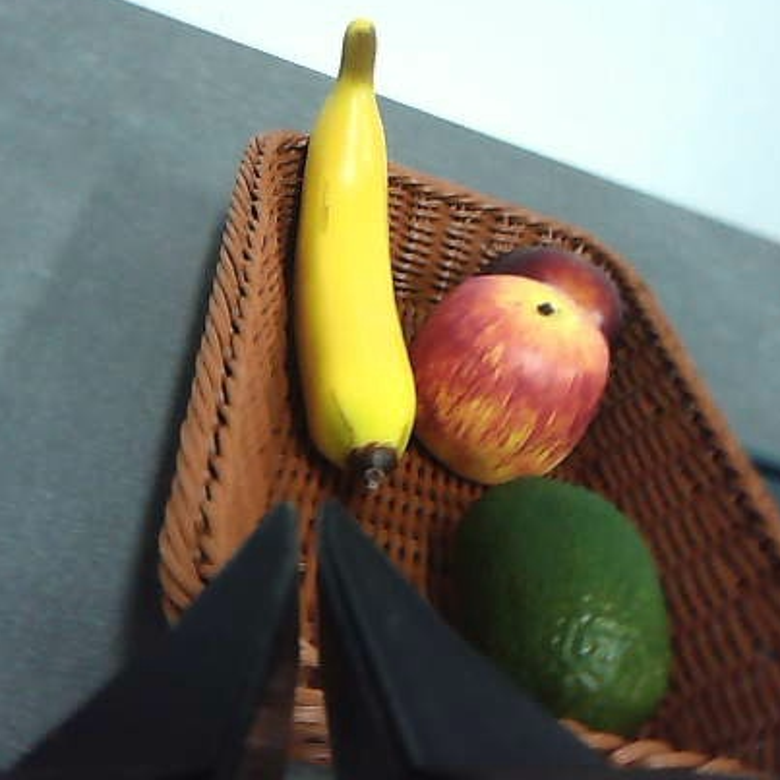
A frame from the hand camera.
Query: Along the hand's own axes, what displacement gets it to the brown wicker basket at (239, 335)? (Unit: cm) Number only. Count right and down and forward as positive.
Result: (-2.1, +2.4, +13.4)
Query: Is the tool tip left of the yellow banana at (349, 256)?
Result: Yes
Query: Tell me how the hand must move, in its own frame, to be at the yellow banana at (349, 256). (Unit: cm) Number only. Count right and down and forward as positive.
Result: (+1.5, +2.5, +21.9)
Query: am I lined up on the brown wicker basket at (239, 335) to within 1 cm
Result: No
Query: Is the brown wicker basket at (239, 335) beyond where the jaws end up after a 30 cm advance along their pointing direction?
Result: No
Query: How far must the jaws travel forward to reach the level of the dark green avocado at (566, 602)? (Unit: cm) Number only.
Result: 8.1
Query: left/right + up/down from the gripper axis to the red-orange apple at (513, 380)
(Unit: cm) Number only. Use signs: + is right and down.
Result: (+6.8, +5.3)
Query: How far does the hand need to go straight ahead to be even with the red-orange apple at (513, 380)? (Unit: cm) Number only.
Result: 16.6
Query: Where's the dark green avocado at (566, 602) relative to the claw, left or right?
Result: right
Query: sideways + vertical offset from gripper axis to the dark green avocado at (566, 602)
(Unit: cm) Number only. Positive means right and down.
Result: (+6.5, +7.7)
